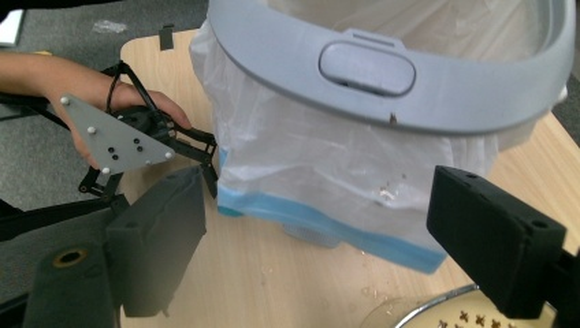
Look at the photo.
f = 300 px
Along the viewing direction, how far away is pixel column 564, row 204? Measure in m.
0.367 m.
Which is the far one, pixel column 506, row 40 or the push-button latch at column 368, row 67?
It would be pixel column 506, row 40.
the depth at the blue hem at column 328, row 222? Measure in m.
About 0.180 m from the camera.
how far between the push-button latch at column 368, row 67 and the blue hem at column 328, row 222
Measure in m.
Straight line: 0.094 m.
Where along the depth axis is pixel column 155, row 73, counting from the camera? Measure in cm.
Roughly 45.0 cm.
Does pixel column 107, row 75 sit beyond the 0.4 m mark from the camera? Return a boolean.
false
